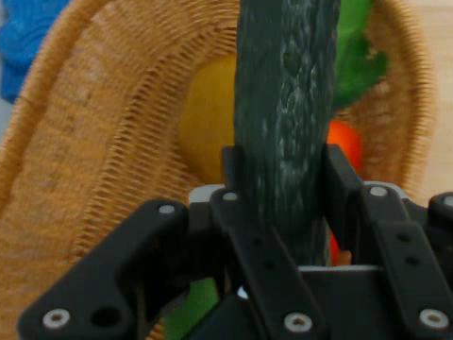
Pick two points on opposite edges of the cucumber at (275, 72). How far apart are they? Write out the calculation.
Actual size ≈ 3.1 cm
Edge pixels: (236, 70), (334, 76)
Apparent size = √((334 − 236)² + (76 − 70)²) = 98 px
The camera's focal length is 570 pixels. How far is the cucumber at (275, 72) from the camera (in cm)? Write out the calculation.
Distance from the camera = focal length × actual size / apparent size = 570 × 3.1 / 98 = 18.0 cm
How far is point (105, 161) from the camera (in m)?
0.448
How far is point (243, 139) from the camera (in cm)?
18.5
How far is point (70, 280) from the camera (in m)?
0.115
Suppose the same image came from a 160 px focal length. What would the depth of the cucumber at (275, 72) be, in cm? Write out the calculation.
Distance from the camera = focal length × actual size / apparent size = 160 × 3.1 / 98 = 5.1 cm
